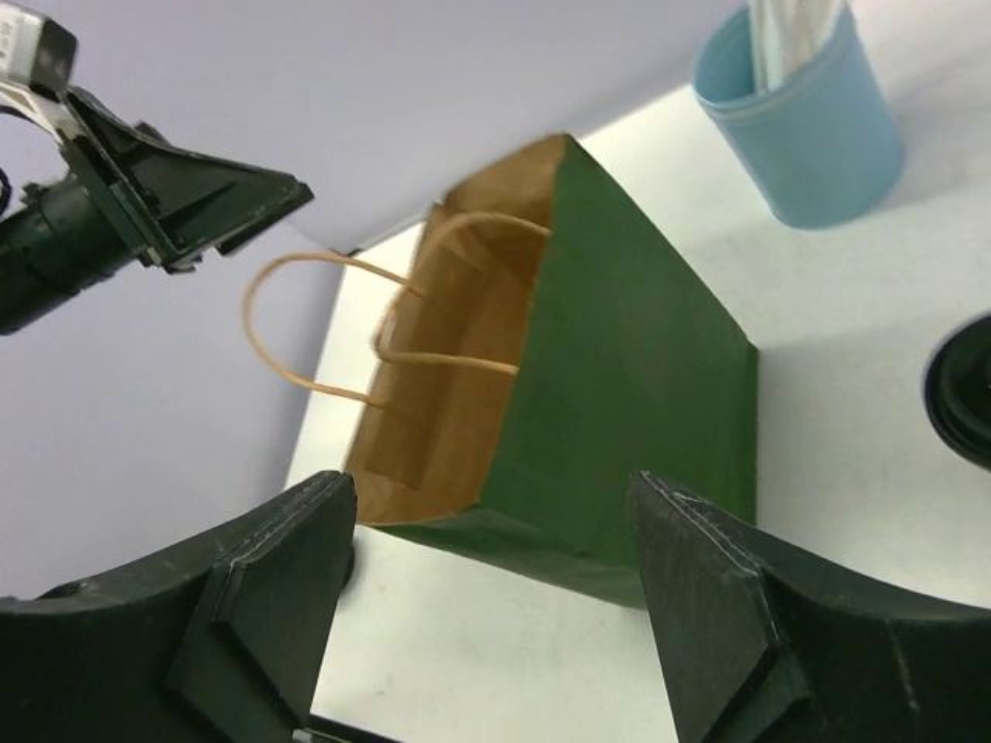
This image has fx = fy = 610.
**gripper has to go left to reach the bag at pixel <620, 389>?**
no

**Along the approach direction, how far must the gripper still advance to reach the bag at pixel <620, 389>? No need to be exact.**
approximately 12 cm

